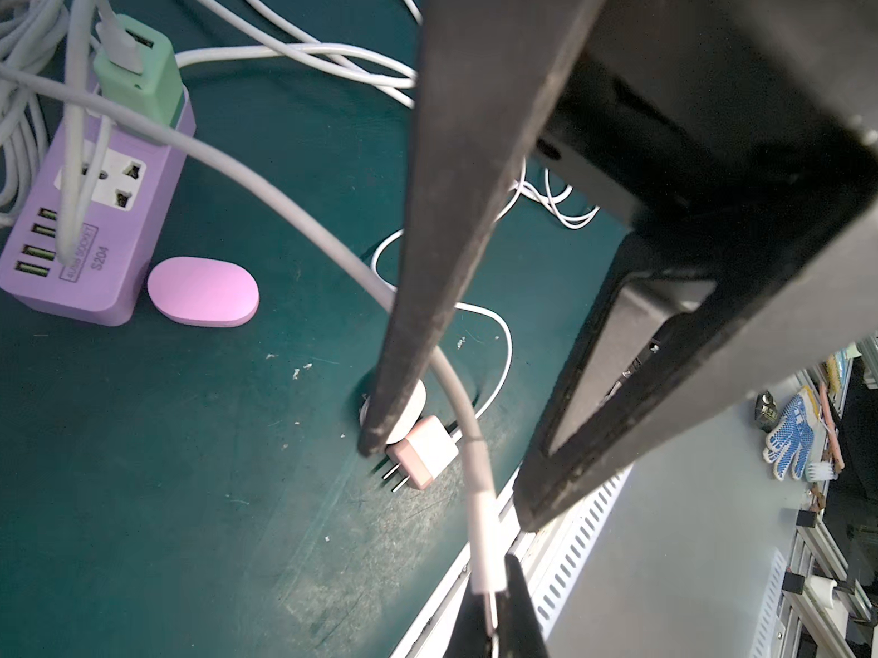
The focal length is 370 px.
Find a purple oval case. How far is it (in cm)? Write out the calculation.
Position in the image: (205, 292)
Edge pixels: (199, 325), (206, 258)
Apparent span = sqrt((206 - 199)^2 + (325 - 258)^2) = 67 px
True span ≈ 4.2 cm
Distance = focal length * true span / apparent span = 370 * 4.2 / 67 = 23.2 cm
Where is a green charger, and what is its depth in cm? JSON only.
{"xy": [150, 93], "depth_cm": 20.5}
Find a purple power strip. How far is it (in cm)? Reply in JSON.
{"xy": [90, 290], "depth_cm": 21.2}
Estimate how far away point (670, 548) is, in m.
0.477
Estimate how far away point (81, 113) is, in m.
0.216
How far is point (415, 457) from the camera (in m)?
0.300
